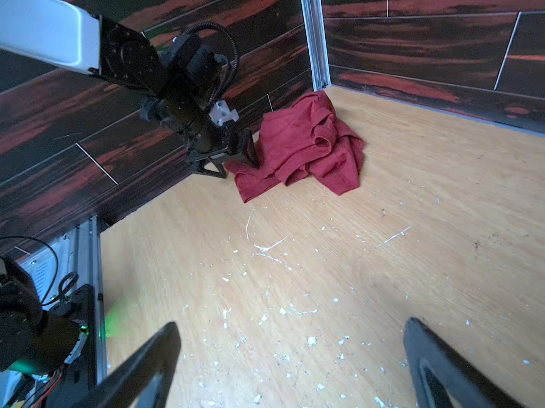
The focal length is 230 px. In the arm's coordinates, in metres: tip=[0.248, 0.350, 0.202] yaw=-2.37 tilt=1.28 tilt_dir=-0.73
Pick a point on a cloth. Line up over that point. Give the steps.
Cloth: pixel (302, 148)
Where the gripper would land: (334, 399)
Gap right in the image ≈ 0.002 m
Gap up in the image ≈ 0.335 m
Image right, in the arm's axes = (cos(yaw), sin(yaw)) = (cos(-2.37), sin(-2.37)) = (-0.717, -0.697)
Image up, in the arm's axes = (-sin(yaw), cos(yaw)) = (0.697, -0.717)
Move = gap right · image right + gap up · image up = 0.002 · (-0.717, -0.697) + 0.335 · (0.697, -0.717) = (0.232, -0.242) m
New position = tip + move = (0.248, 0.350) + (0.232, -0.242) = (0.480, 0.108) m
Distance to move = √(0.232² + (-0.242)²) = 0.335 m
Lined up to begin with (within 0.02 m)? 0.335 ≥ 0.02, so no
